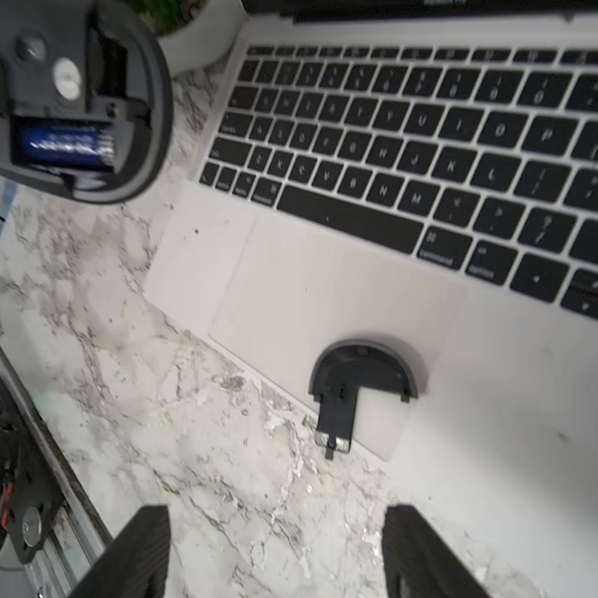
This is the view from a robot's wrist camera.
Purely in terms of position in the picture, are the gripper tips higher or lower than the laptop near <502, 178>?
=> The gripper tips are lower in the picture.
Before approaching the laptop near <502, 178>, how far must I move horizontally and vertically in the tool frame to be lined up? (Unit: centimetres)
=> To center the laptop near <502, 178> on the tool axis, the gripper moves 10 centimetres to the right and 6 centimetres up.
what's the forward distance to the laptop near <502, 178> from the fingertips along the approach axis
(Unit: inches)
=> Moving straight along its axis, the tool tip reaches the level of the laptop near <502, 178> after 5 inches.
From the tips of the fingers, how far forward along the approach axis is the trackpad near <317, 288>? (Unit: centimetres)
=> In the gripper's forward direction, the gap from the tips to the trackpad near <317, 288> measures 14 centimetres.
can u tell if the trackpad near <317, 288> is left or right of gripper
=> To reach the trackpad near <317, 288>, the hand has to go right.
